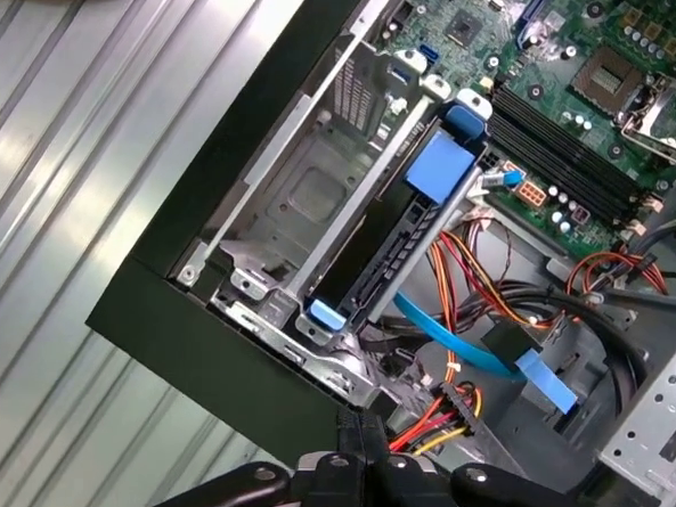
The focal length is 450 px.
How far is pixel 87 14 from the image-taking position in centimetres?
35.2

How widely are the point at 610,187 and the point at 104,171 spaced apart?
391 mm

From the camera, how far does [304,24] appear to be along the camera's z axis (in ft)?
0.596

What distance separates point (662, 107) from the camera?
1.094ft

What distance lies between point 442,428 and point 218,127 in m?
0.155

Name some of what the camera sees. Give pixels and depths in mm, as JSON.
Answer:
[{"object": "disk", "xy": [381, 252], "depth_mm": 205}]

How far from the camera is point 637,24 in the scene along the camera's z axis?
0.338 metres

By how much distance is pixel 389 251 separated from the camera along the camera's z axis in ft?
0.674

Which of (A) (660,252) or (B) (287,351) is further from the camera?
(A) (660,252)

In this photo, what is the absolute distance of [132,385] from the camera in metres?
0.362

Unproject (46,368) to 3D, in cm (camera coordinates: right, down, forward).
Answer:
(-23.9, 9.4, 36.1)

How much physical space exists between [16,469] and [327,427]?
0.330 m

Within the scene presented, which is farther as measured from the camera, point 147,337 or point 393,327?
point 393,327

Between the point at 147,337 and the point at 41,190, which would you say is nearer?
the point at 147,337

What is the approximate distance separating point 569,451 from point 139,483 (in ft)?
1.060

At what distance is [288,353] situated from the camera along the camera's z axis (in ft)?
0.626

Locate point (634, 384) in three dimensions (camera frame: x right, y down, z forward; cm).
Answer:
(15.9, 7.1, 24.2)

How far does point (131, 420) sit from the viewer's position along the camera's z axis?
36.2 cm
